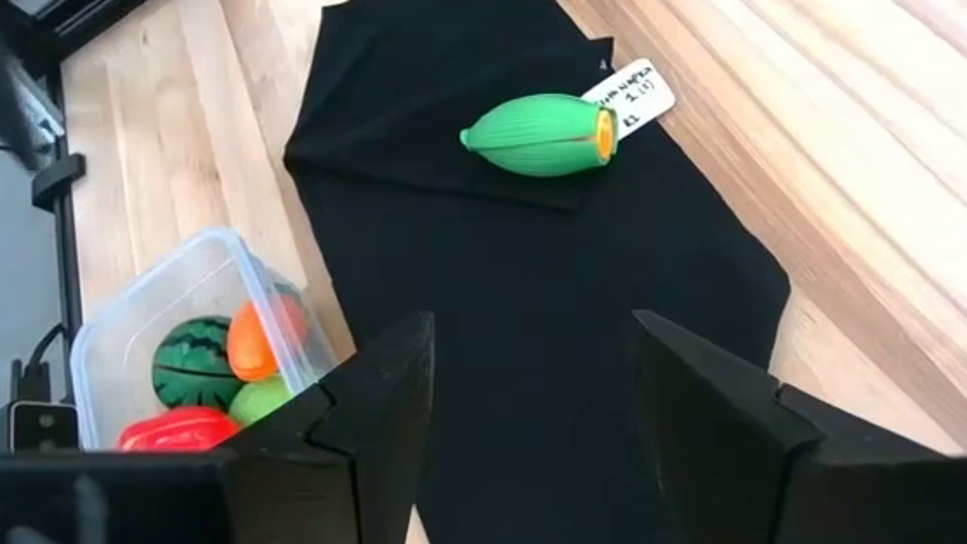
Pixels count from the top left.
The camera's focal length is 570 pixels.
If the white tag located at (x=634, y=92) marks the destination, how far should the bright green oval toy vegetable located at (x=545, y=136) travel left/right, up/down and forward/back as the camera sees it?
2.2 inches right, 1.2 inches up and 1.1 inches forward.
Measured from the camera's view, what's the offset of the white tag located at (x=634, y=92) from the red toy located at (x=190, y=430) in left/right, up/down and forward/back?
9.3 inches right, 7.2 inches up and 2.5 inches forward.
